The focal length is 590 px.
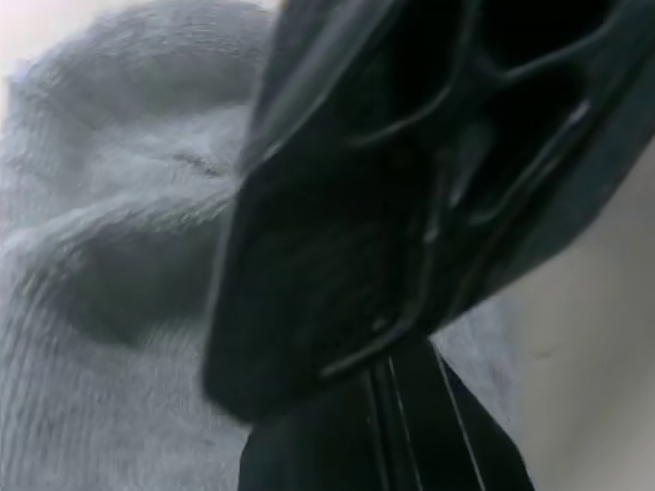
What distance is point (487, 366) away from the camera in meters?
0.098

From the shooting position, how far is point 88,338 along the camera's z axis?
7.6 cm

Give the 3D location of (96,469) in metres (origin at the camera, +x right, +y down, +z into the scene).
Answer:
(-0.031, 0.030, 0.074)

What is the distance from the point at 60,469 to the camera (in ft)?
0.235

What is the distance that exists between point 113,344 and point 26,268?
1.5 centimetres

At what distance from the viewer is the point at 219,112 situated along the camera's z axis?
113 millimetres

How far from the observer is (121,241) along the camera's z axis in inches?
3.18

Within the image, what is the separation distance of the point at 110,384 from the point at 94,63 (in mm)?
63

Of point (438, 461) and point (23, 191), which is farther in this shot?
point (23, 191)

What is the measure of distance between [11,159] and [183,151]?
0.031 meters

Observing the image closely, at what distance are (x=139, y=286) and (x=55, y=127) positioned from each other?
0.143 feet

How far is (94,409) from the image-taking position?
0.076m

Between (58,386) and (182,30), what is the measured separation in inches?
2.78

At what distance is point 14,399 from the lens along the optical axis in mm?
70

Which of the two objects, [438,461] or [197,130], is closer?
[438,461]

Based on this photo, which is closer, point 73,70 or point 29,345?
point 29,345

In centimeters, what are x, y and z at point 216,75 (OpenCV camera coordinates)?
(-2.1, -3.3, 11.3)

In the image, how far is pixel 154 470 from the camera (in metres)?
0.077

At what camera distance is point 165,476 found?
0.077m

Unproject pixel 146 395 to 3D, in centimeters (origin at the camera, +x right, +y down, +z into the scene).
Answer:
(-2.5, 2.1, 8.0)
